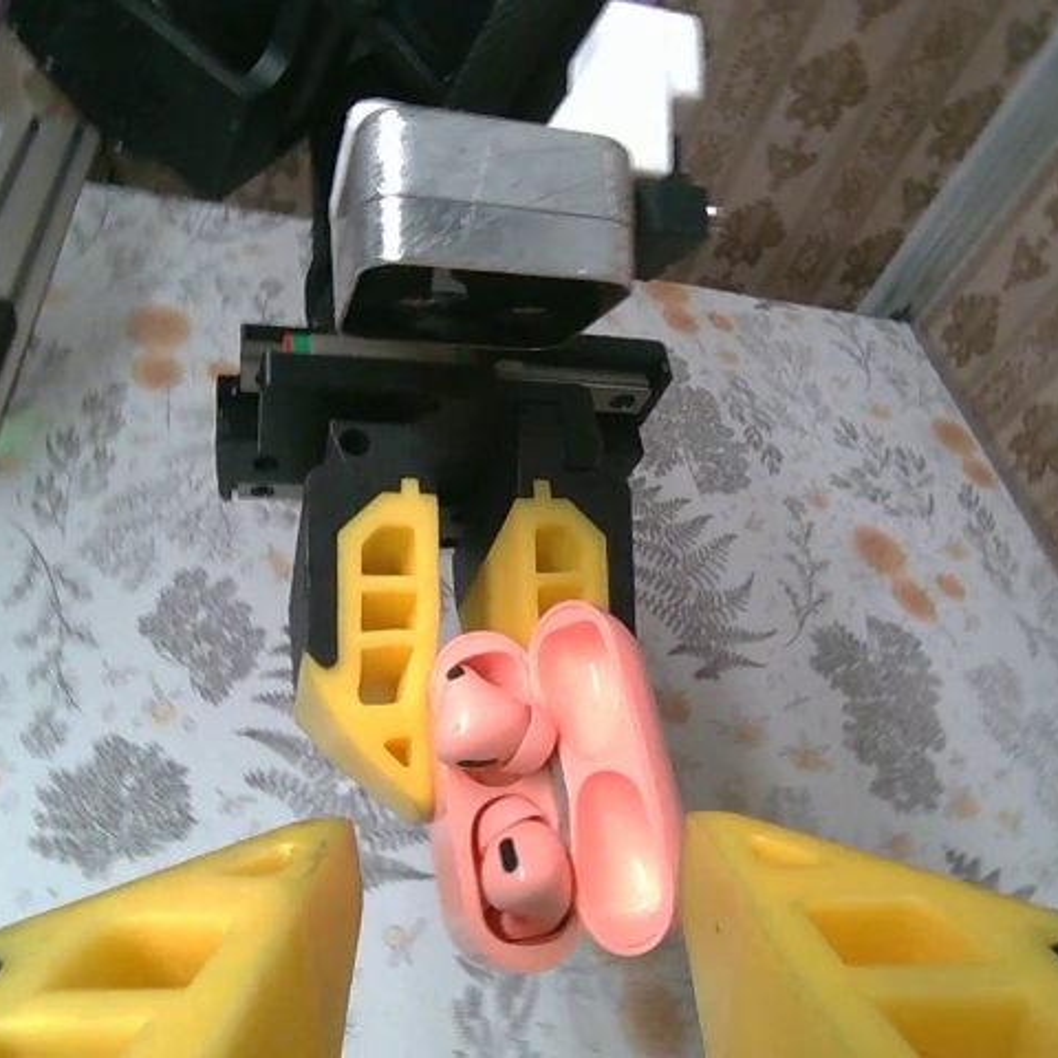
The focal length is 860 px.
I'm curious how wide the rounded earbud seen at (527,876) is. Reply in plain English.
Around 0.6 inches, I'd say.
